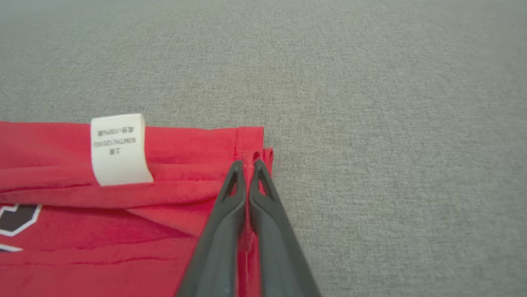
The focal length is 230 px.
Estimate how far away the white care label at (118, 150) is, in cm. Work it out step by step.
Actual span ≈ 2.4 cm
Opposite edges: (90, 154), (144, 147)
Span in pixels = sqrt((144 - 90)^2 + (154 - 147)^2) = 54 px
Depth = focal length * actual span / span in pixels = 230 * 2.4 / 54 = 10.2 cm
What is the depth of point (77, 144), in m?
0.156
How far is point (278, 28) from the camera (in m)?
0.238
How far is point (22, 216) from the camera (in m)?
0.139
